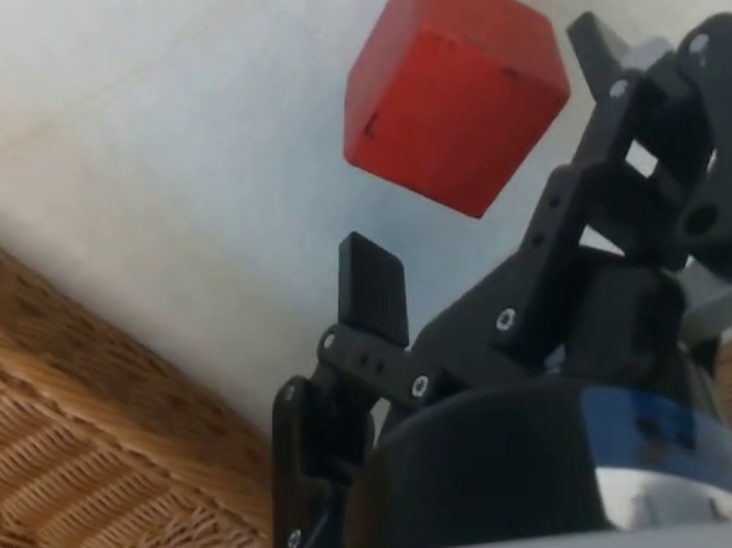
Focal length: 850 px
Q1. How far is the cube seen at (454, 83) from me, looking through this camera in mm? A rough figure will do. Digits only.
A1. 225

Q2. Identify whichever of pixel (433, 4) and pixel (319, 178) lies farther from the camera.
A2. pixel (319, 178)

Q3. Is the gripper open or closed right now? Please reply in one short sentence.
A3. The gripper is open.

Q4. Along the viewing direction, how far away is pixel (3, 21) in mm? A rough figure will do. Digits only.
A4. 279

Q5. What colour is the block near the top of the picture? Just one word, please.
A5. Red

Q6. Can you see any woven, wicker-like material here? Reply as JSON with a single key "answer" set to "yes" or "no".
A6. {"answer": "yes"}

